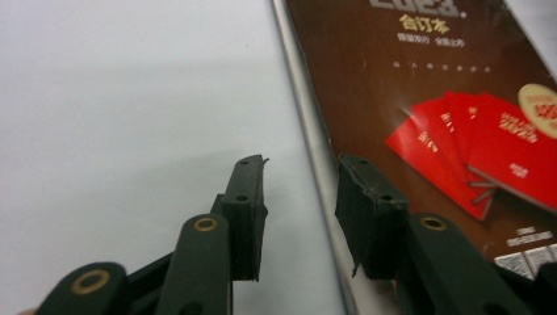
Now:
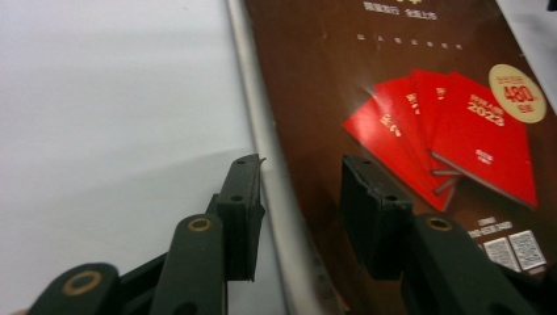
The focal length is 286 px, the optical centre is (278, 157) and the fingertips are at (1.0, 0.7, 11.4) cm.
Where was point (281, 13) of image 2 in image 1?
[329, 46]
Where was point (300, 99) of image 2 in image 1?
[347, 119]
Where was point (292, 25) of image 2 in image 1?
[338, 56]
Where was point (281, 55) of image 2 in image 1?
[330, 82]
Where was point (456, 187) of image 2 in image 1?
[493, 198]
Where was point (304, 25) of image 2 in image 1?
[348, 56]
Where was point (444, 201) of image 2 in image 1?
[483, 211]
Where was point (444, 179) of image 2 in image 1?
[481, 190]
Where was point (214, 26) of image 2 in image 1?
[272, 60]
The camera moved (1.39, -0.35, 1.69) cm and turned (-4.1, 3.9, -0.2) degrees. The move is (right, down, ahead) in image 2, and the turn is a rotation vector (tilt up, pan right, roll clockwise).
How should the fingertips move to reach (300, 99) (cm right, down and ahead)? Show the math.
Same point in image 1: (347, 119)
Lens distortion: small
With the camera's turn undone = (347, 119) rotated by (4.1, -3.9, 0.2) degrees = (328, 99)
Shift in x = 328 - 300 = 28 px
Pixels from centre = 328 - 278 = 50 px
Depth = (focal length * move right - pixels from centre * move ahead) / shift = (286 * 1.39 - 50 * 1.69) / 28 = (397.54 - 84.5) / 28 = 313.04 / 28 = 11.2 cm
Right of the camera = (x - centre x) * depth / focal length = (300 - 278) * 11.2 / 286 = 0.9 cm
Down from the camera = (y - centre y) * depth / focal length = (99 - 157) * 11.2 / 286 = -2.3 cm
Offset = (right, down, depth) - fingertips = (0.9, -2.3, 11.2) - (1.0, 0.7, 11.4) = (-0.1, -3.0, -0.2) cm
Would closing now pinch that exact spot? no
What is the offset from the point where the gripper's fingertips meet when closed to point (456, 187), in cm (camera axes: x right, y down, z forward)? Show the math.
Same point in image 1: (493, 198)
Lens distortion: small
With the camera's turn undone = (493, 198) rotated by (4.1, -3.9, 0.2) degrees = (462, 177)
Shift in y = 177 - 187 = -10 px
Pixels from centre = 177 - 157 = 20 px
Depth = (focal length * move down - pixels from centre * move ahead) / shift = (286 * (-0.35) - 20 * 1.69) / (-10) = (-100.1 - 33.8) / (-10) = -133.9 / (-10) = 13.4 cm
Right of the camera = (x - centre x) * depth / focal length = (456 - 278) * 13.4 / 286 = 8.3 cm
Down from the camera = (y - centre y) * depth / focal length = (187 - 157) * 13.4 / 286 = 1.4 cm
Offset = (right, down, depth) - fingertips = (8.3, 1.4, 13.4) - (1.0, 0.7, 11.4) = (7.3, 0.7, 2.0) cm
Would closing now pinch that exact spot? no
